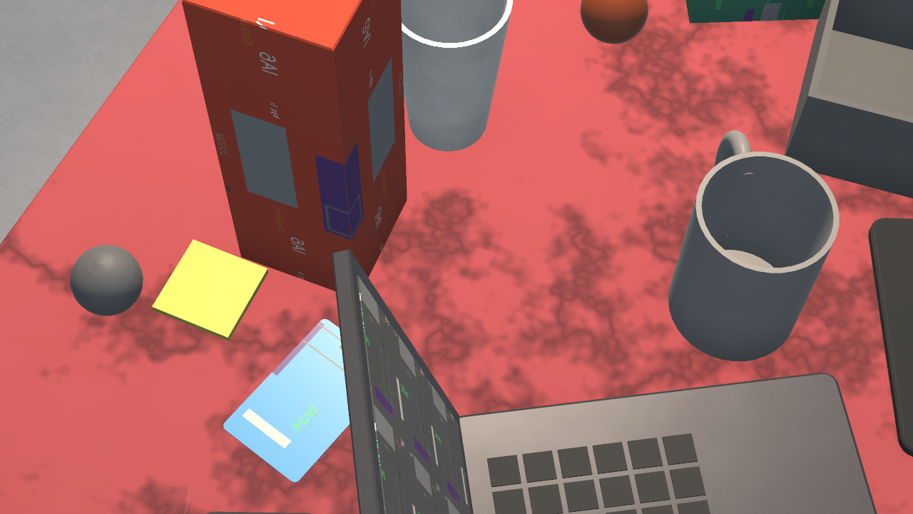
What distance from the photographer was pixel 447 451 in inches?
28.03

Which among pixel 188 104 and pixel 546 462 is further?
pixel 188 104

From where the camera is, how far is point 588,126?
2.899ft

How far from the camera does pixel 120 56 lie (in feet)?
6.599

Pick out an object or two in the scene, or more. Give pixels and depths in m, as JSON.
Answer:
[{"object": "card", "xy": [297, 405], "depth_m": 0.785}, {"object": "ball", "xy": [106, 280], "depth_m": 0.782}]

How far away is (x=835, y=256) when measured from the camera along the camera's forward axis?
83.9cm

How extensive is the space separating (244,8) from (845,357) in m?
0.395

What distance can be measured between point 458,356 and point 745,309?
16.2 centimetres

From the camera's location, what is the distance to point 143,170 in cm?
86.3

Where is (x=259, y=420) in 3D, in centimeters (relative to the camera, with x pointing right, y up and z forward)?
(-10.7, -8.9, 78.1)

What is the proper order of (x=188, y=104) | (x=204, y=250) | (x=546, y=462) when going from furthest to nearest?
(x=188, y=104) > (x=204, y=250) > (x=546, y=462)

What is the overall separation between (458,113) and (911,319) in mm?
284

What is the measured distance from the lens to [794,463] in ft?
2.494

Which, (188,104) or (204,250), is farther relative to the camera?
(188,104)

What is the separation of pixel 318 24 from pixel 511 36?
0.307 meters

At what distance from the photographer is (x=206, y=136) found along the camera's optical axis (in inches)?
34.49

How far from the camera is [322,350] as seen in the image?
80.3cm

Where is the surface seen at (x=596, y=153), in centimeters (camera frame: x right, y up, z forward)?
(8.6, 6.3, 87.4)
